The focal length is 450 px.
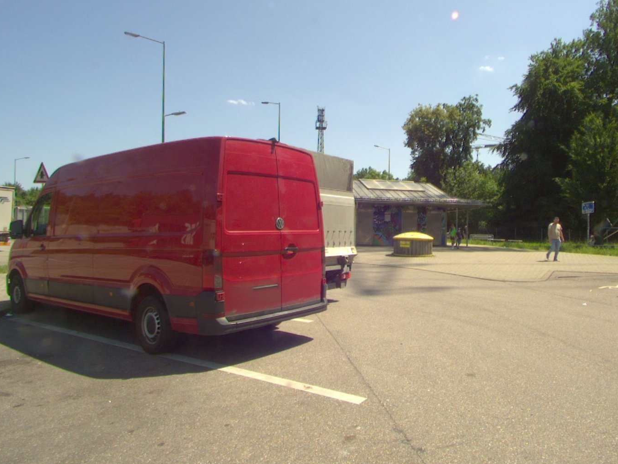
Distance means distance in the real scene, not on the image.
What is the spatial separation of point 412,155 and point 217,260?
214 feet

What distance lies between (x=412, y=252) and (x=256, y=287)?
52.7ft

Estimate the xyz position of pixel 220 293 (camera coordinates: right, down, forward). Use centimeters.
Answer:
(-94, 64, 497)

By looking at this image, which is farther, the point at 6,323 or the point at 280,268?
the point at 6,323

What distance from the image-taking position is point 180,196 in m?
5.44

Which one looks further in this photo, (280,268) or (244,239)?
(280,268)

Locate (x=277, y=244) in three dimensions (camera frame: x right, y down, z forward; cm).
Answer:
(-37, 15, 553)

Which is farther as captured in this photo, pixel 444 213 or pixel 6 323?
pixel 444 213

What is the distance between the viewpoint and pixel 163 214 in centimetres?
563

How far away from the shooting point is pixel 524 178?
50621 millimetres

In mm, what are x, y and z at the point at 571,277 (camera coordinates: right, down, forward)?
(8139, 1352, 13204)

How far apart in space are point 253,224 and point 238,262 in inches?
18.6

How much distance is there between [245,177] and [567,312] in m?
6.11

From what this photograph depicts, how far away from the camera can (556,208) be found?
4603 cm

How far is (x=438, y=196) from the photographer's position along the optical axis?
96.9 ft

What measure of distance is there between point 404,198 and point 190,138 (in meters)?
23.8

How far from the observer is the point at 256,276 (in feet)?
17.4

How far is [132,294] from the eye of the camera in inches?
234

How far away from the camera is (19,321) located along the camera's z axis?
7828mm

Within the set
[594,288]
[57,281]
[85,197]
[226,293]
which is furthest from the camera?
[594,288]

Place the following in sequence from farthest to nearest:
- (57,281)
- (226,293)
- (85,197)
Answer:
(57,281)
(85,197)
(226,293)

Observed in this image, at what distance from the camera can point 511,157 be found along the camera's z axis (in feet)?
173

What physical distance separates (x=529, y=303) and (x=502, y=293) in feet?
4.72
